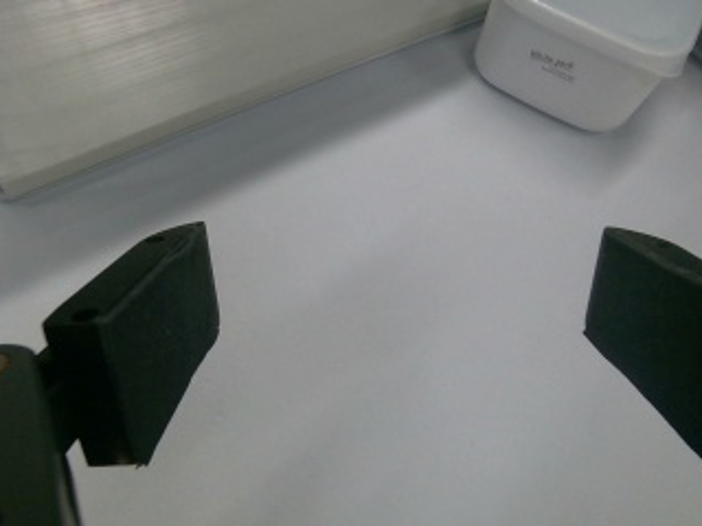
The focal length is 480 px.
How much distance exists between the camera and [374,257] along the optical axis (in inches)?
9.14

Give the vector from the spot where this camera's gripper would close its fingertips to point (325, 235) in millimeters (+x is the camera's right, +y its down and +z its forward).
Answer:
(-21, -9, 128)

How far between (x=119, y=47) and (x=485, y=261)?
0.230m

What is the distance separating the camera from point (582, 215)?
0.262 metres

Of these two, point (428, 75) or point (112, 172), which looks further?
point (428, 75)

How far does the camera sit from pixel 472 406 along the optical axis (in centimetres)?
20.0

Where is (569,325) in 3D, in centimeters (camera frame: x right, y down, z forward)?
(10.6, 3.0, 22.6)

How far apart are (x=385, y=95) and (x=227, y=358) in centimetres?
18.6

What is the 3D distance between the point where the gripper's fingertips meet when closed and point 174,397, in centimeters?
5.4

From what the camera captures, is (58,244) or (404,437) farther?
(58,244)

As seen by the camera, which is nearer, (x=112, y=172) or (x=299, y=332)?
(x=299, y=332)

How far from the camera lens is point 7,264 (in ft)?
0.684

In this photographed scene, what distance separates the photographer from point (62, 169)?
0.227m

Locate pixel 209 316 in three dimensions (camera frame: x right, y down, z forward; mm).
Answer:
(-30, 11, 103)

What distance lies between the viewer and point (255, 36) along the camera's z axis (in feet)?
0.932

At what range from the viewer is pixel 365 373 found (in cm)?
20.2

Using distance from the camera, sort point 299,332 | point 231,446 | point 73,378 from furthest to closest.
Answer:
point 299,332
point 231,446
point 73,378

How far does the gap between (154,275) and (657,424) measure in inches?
8.66

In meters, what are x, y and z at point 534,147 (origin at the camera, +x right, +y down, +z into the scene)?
(0.112, -0.070, 0.285)

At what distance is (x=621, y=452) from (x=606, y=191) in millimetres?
150

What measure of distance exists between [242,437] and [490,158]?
0.200 meters

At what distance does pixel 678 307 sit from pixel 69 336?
9.7 centimetres

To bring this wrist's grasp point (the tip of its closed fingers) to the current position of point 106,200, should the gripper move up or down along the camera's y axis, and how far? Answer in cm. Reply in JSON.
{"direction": "up", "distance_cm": 2.5}

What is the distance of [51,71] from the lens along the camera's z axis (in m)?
0.251

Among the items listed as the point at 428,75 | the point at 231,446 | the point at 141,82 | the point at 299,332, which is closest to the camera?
the point at 231,446

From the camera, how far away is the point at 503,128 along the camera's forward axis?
0.291 m

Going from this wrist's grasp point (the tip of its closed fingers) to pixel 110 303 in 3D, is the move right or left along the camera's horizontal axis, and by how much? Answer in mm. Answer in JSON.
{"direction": "left", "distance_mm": 46}
